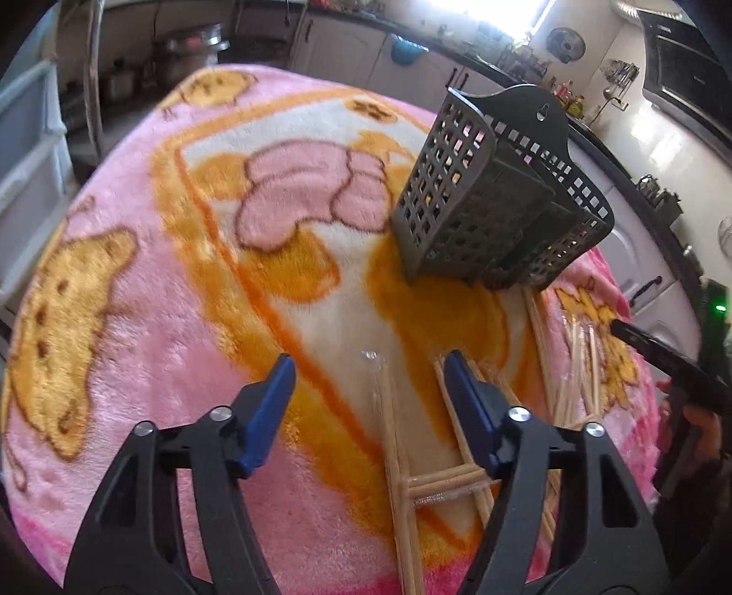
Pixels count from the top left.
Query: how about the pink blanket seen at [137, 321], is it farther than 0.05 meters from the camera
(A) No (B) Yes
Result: (B) Yes
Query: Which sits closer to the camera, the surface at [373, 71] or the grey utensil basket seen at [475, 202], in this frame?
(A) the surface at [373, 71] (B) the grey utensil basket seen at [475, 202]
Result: (B) the grey utensil basket seen at [475, 202]
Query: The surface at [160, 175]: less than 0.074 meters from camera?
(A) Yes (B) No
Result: (B) No
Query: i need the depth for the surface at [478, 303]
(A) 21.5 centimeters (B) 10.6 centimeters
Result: (A) 21.5 centimeters
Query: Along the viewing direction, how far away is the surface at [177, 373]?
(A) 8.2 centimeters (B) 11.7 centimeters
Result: (B) 11.7 centimeters
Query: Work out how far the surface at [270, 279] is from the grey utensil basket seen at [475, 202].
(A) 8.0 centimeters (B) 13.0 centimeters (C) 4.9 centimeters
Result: (B) 13.0 centimeters
